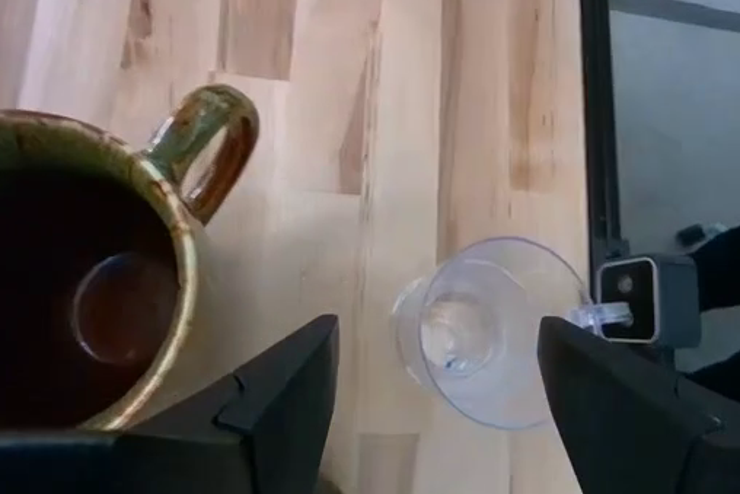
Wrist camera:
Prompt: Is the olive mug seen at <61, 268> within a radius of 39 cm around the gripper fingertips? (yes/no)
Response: yes

